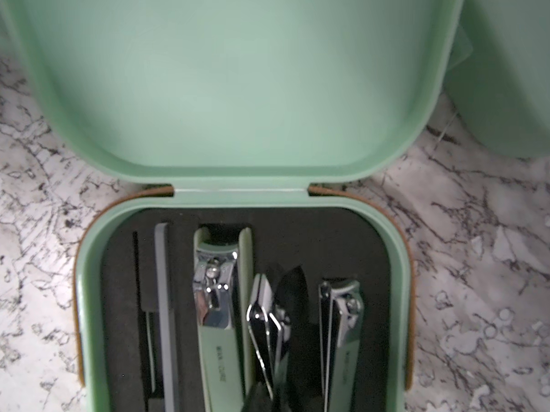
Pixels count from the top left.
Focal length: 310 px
Query: If you traced a finger across the picture starting from its right side, would it hit the grey file after the small clipper near 339,343?
Result: yes
Query: In standard pixel coordinates, does the large clipper near 220,334 have a larger x-coordinate than the small clipper near 339,343?
Result: no
